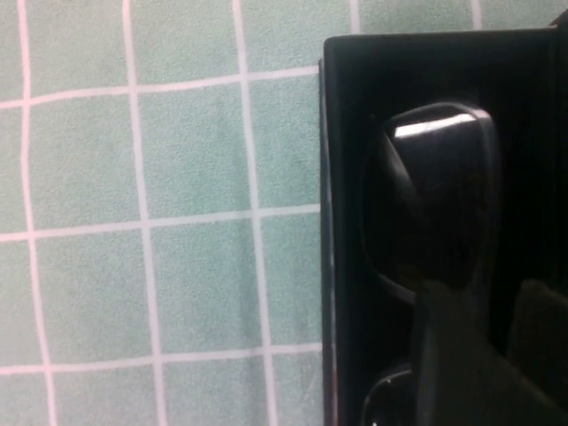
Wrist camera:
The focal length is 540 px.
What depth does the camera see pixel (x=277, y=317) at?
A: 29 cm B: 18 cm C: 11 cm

B

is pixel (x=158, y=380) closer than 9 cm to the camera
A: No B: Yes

A

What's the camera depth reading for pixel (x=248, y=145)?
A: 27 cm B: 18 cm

B

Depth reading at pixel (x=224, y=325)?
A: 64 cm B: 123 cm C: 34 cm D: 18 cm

D

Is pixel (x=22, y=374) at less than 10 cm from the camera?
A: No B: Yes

A

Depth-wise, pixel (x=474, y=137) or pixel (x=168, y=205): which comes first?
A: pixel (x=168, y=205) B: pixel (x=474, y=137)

B

